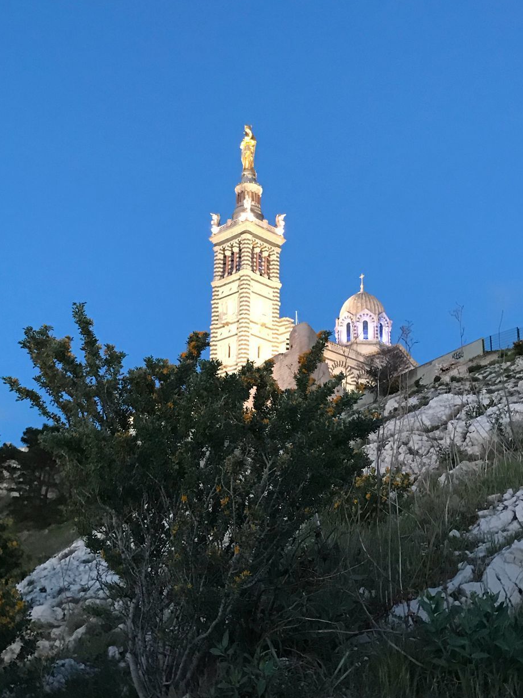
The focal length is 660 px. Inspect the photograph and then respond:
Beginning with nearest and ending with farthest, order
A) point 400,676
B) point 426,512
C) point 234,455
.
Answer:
point 400,676
point 234,455
point 426,512

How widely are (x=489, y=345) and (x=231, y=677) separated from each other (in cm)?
2905

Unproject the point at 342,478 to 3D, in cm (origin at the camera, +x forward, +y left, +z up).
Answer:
(454, -56, -90)

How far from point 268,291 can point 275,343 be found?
5260 mm

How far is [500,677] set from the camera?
3.48 m

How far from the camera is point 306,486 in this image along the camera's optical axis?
439 cm

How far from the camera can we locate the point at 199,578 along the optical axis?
407 centimetres

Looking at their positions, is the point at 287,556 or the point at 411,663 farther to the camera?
the point at 287,556

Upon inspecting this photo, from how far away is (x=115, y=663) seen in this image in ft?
18.2

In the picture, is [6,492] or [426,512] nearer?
[426,512]

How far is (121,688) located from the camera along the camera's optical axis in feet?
15.4

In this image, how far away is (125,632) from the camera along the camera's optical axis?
4503 millimetres

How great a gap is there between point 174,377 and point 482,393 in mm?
11694

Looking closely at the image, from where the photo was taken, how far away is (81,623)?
762cm

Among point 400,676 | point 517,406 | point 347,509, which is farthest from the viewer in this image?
point 517,406

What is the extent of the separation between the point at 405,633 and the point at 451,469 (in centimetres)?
426

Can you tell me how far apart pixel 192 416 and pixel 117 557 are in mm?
1037

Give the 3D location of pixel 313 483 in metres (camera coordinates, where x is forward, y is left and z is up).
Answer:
(4.37, -0.34, -0.89)

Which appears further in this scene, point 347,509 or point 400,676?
point 347,509

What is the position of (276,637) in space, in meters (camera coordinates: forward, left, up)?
(4.26, -0.10, -1.87)

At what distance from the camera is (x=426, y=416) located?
513 inches

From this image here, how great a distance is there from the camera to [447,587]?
4834 mm

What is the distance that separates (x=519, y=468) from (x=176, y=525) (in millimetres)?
4461
